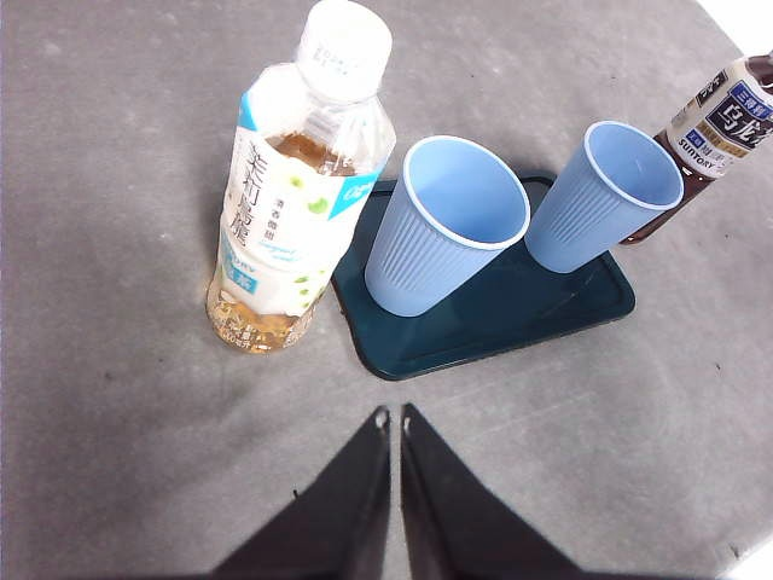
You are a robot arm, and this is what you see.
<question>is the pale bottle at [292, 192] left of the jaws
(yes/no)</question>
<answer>Yes</answer>
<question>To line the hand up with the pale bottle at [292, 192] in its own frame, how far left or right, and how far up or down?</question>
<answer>It's 1.6 in to the left and 1.3 in up in the gripper's frame.</answer>
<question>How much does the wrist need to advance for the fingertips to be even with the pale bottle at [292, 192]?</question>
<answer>I'd say 4.3 in.</answer>
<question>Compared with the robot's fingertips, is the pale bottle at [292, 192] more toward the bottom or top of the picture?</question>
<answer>The pale bottle at [292, 192] is closer to the top edge than the robot's fingertips.</answer>
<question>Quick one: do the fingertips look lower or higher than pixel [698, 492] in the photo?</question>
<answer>The fingertips are higher in the photo.</answer>
